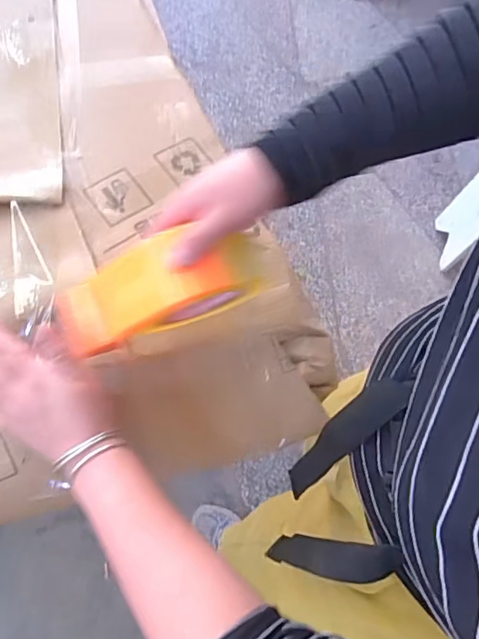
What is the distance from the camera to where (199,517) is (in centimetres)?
122.1

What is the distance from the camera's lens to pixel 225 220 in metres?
0.39

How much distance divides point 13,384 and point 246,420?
0.775 feet

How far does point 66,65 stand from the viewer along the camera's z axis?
0.62 m

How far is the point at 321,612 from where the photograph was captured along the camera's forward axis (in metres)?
0.54

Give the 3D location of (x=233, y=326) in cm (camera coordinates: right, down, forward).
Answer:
(-1.1, 0.8, 53.7)

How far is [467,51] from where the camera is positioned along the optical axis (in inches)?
14.66

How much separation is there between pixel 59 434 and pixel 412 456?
265 millimetres

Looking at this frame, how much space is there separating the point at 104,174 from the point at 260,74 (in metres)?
1.45

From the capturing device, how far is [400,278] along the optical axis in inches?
63.06

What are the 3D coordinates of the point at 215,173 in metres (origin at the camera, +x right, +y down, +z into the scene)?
(-0.022, -0.111, 0.398)

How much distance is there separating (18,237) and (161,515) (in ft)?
1.05

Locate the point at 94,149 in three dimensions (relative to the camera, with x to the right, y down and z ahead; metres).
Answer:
(-0.168, -0.192, 0.572)

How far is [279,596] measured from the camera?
0.61m

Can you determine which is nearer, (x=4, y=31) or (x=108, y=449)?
(x=108, y=449)

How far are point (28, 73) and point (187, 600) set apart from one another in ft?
1.95

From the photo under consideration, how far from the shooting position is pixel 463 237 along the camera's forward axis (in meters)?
1.51

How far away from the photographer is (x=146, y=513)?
362 millimetres

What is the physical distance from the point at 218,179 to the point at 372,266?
126.3 centimetres
